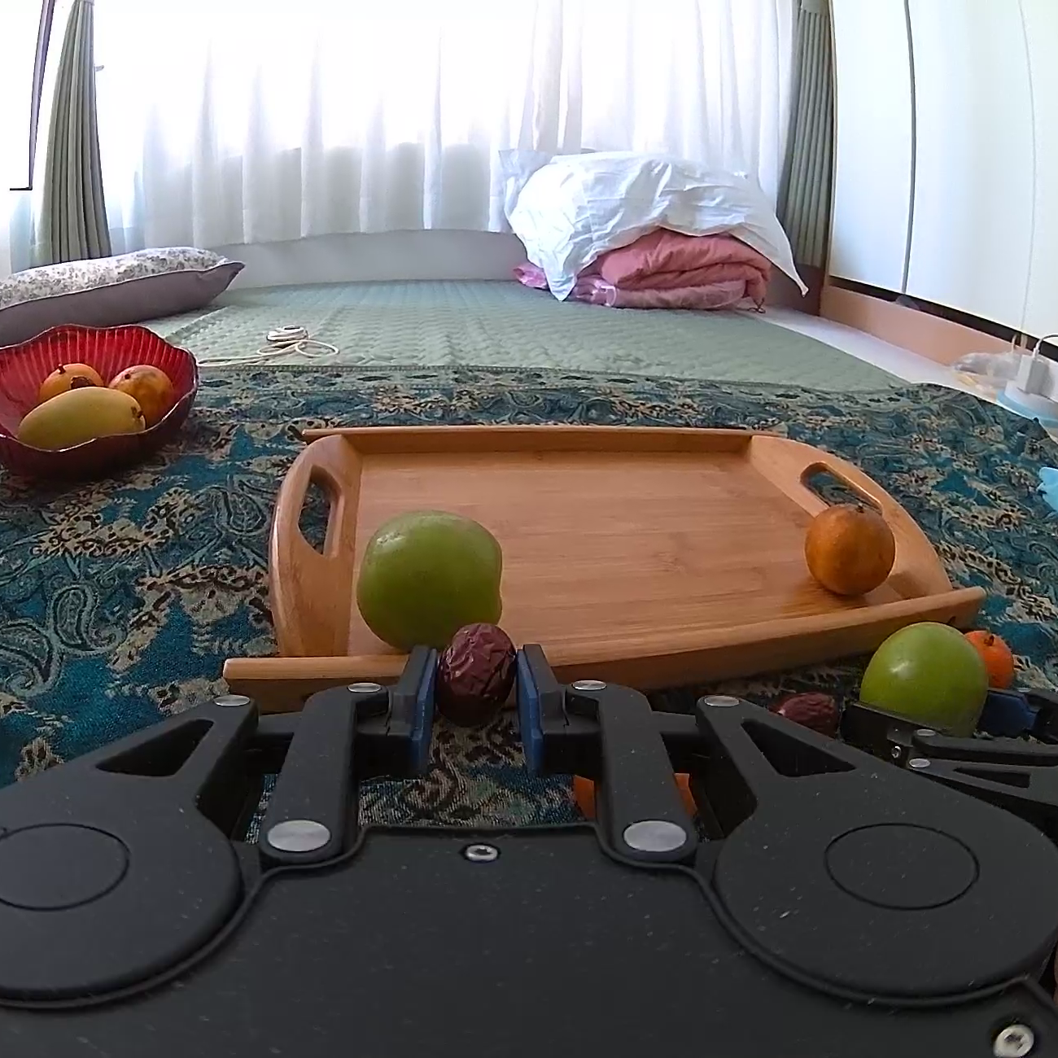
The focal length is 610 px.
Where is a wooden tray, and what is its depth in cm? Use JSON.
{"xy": [653, 553], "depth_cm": 32.0}
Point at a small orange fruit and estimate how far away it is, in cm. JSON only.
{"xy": [146, 383], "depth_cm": 46.0}
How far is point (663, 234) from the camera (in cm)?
131.2
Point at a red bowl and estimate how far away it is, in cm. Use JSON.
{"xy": [2, 395], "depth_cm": 39.4}
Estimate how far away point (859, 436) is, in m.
0.538
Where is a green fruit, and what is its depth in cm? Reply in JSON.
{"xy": [431, 567], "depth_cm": 21.2}
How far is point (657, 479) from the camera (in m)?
0.407
